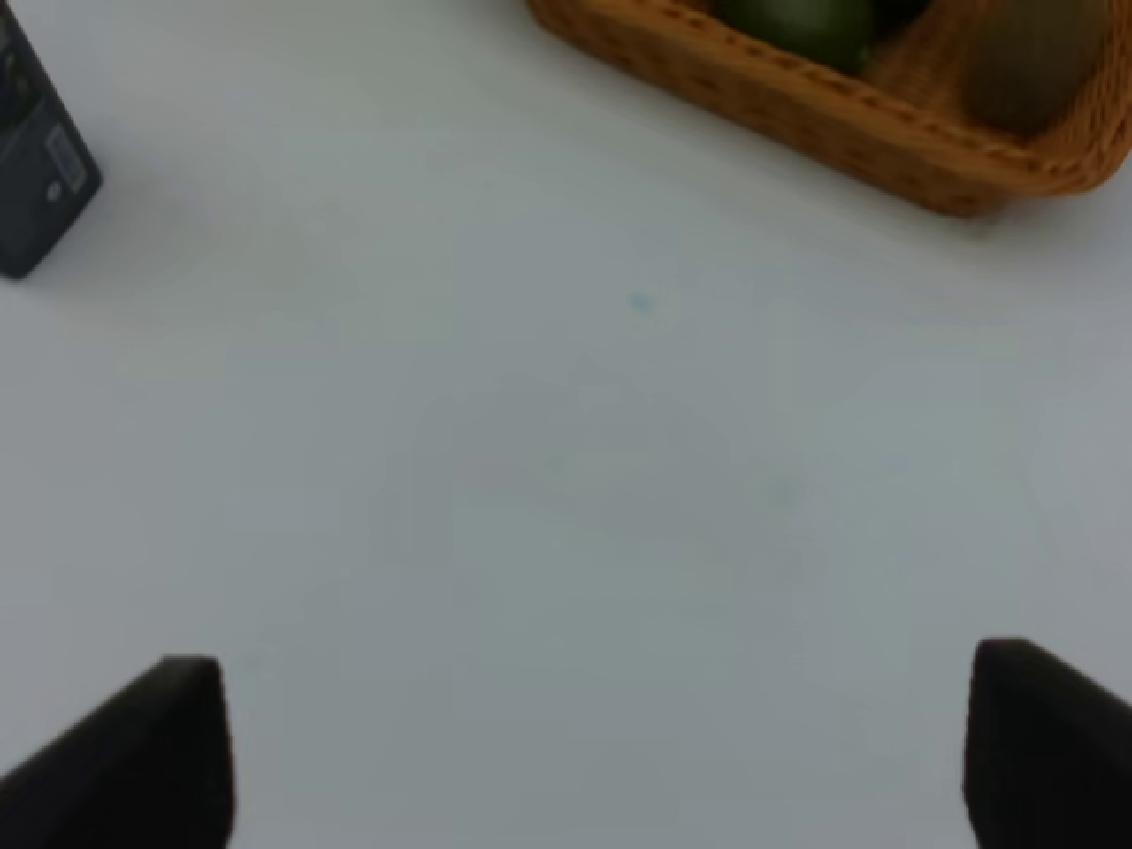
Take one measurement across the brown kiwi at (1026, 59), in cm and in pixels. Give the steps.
True size ≈ 4.8 cm
Edge pixels: (974, 47), (1089, 74)
Apparent size = sqrt((1089 - 974)^2 + (74 - 47)^2) = 118 px
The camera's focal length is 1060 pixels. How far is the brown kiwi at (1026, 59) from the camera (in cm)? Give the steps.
Distance from the camera = focal length * true size / apparent size = 1060 * 4.8 / 118 = 43.1 cm
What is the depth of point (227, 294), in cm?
43.2
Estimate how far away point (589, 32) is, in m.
0.48
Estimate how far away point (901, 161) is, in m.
0.45
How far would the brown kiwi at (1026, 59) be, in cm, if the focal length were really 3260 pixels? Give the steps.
Distance from the camera = focal length * true size / apparent size = 3260 * 4.8 / 118 = 132.6 cm
